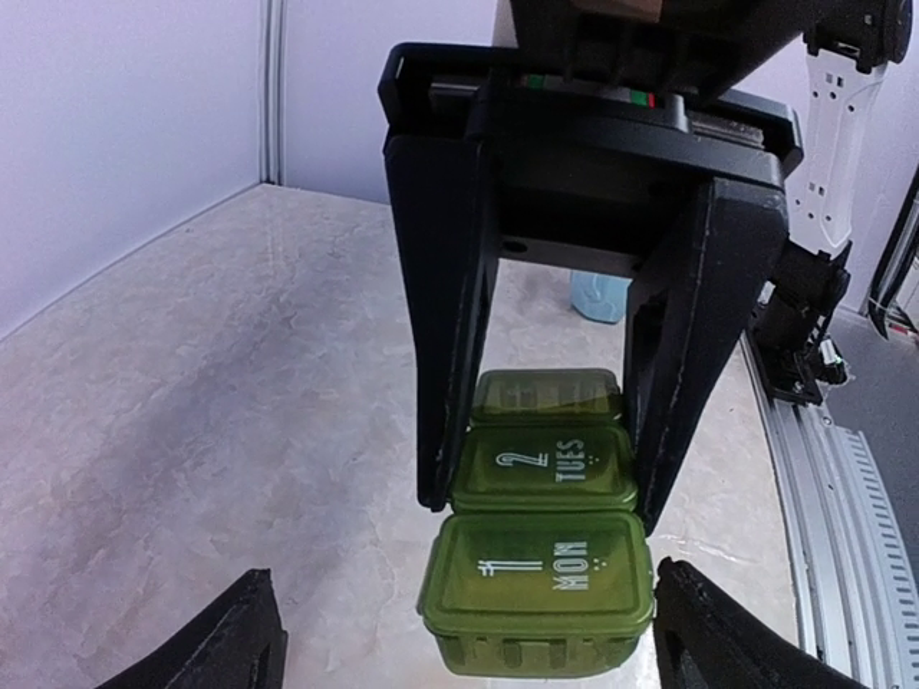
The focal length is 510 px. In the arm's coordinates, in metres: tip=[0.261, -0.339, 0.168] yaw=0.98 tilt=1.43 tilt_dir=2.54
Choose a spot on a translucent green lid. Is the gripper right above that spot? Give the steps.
Translucent green lid: at (514, 467)
Going straight down, the gripper lands at: (467, 596)
Error right in the image ≈ 0.009 m
Error up in the image ≈ 0.023 m
Image right, in the arm's axes = (cos(yaw), sin(yaw)) = (cos(0.98), sin(0.98)) = (0.557, 0.830)
Image up, in the arm's axes = (-sin(yaw), cos(yaw)) = (-0.830, 0.557)
Move = error right * image right + error up * image up = 0.009 * (0.557, 0.830) + 0.023 * (-0.830, 0.557) = (-0.014, 0.020) m
Goal = tip + move = (0.261, -0.339) + (-0.014, 0.020) = (0.247, -0.319) m
Length of the move = sqrt((-0.014)^2 + 0.020^2) = 0.024 m
Lined up (within 0.02 m)? 0.024 >= 0.02, so no
